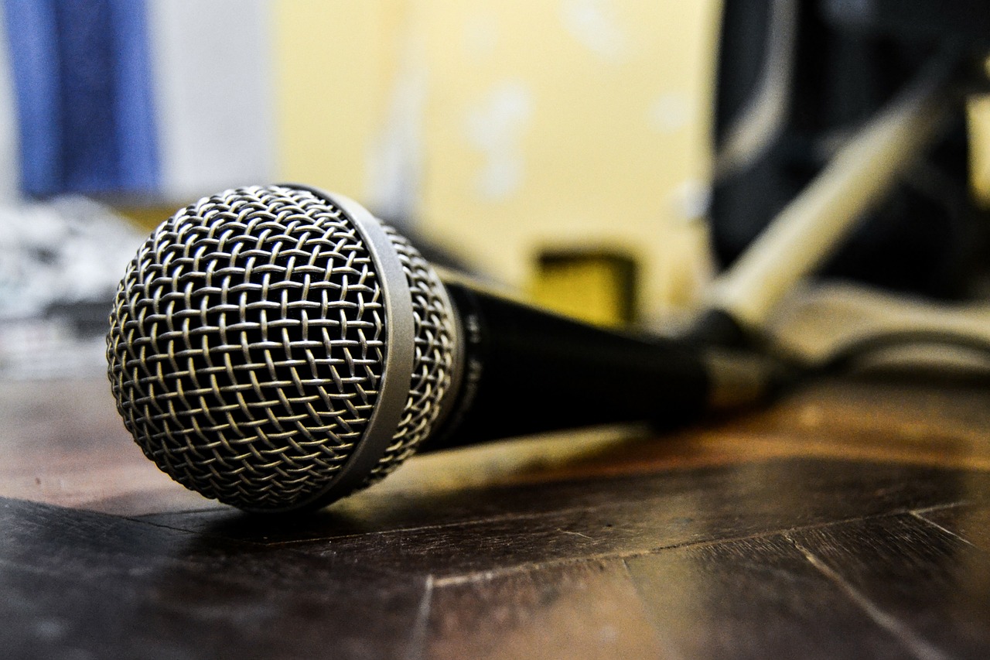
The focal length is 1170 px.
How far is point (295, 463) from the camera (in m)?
0.211
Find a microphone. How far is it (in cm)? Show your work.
Location: (354, 353)
Endpoints: (107, 338), (766, 388)
Apparent size = sqrt((766 - 107)**2 + (388 - 338)**2) = 661 px
Physical size ~ 12.1 cm
Depth = focal length * physical size / apparent size = 1170 * 12.1 / 661 = 21.4 cm
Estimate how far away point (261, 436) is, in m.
0.204
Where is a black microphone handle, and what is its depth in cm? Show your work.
Location: (561, 374)
Endpoints: (463, 367), (711, 383)
Apparent size = sqrt((711 - 463)**2 + (383 - 367)**2) = 249 px
Physical size ~ 6.0 cm
Depth = focal length * physical size / apparent size = 1170 * 6.0 / 249 = 28.2 cm
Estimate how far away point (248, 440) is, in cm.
20.5
